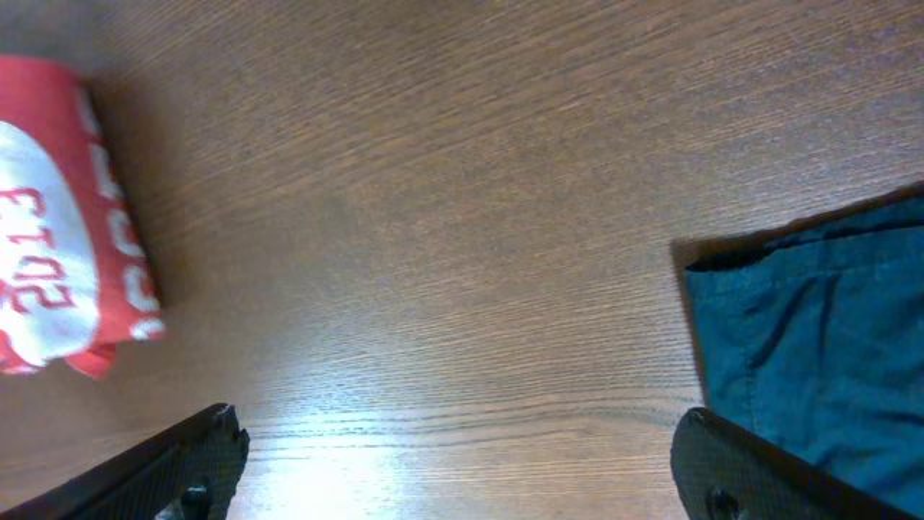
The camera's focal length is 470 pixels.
(1) Along the line the hand is pointing, how far ahead of the fingertips does the navy garment at [810, 301] lie?
Solution: 10.2 centimeters.
(2) To get my fingers lined up with the navy garment at [810, 301], which way and how far do I move sideways?
Solution: Right 15.0 centimeters.
